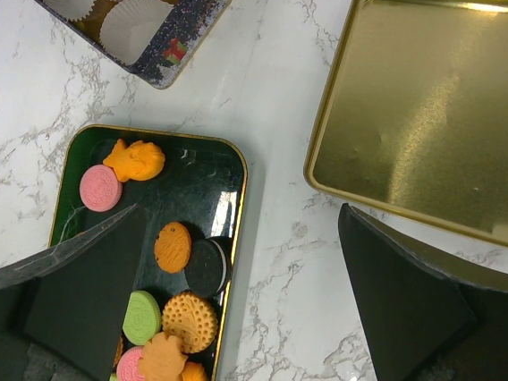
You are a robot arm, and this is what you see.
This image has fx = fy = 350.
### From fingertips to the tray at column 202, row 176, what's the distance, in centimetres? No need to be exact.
roughly 16 cm

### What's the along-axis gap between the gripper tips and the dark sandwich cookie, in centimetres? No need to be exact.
roughly 4 cm

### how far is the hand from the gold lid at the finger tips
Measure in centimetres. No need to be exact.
roughly 19 cm

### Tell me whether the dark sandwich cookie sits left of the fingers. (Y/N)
Y

